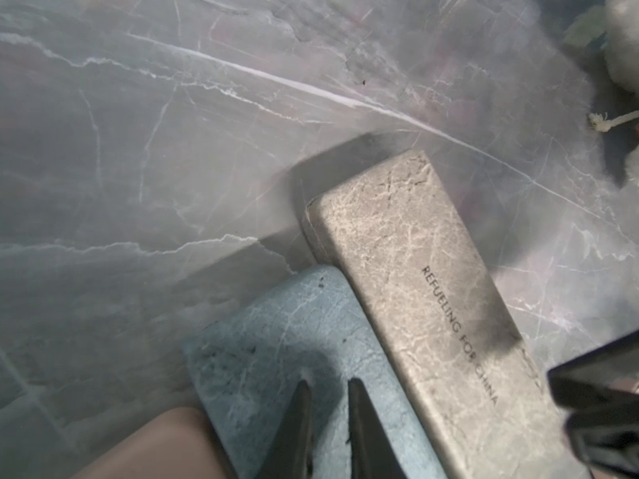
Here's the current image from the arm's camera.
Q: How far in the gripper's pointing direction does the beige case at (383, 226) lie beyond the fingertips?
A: 4.5 cm.
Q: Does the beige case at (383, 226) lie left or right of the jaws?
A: Right.
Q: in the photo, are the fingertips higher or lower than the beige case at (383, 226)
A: Lower.
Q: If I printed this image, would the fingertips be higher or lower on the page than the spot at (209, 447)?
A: Higher.
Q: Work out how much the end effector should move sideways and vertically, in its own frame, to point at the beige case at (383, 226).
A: 2.0 cm to the right / 3.9 cm up.
